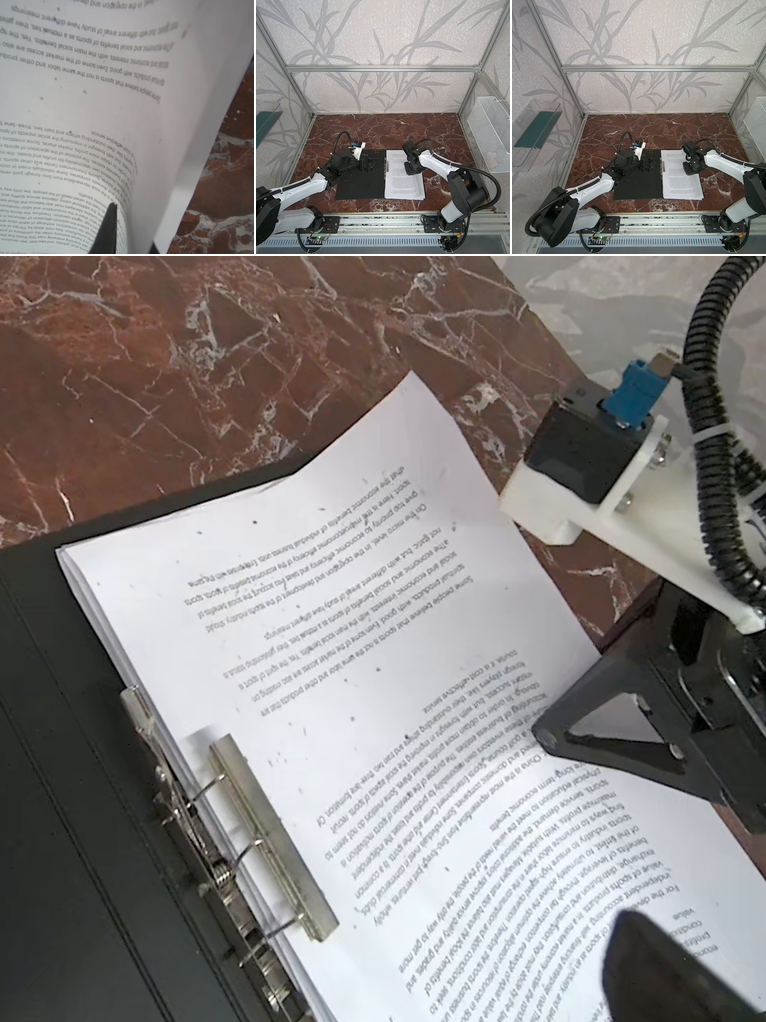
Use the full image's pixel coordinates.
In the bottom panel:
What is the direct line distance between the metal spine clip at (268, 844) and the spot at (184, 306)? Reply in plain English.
The Euclidean distance from the metal spine clip at (268, 844) to the spot at (184, 306) measures 27.9 cm.
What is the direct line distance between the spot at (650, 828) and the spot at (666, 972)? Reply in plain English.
The Euclidean distance from the spot at (650, 828) to the spot at (666, 972) measures 31.6 cm.
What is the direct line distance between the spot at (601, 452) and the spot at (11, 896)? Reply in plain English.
The Euclidean distance from the spot at (601, 452) to the spot at (11, 896) measures 22.7 cm.
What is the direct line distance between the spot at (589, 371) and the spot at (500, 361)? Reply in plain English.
The Euclidean distance from the spot at (589, 371) to the spot at (500, 361) measures 17.8 cm.
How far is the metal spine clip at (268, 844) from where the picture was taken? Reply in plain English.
The camera sees the metal spine clip at (268, 844) at a depth of 22.6 cm.
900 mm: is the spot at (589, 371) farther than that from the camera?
no
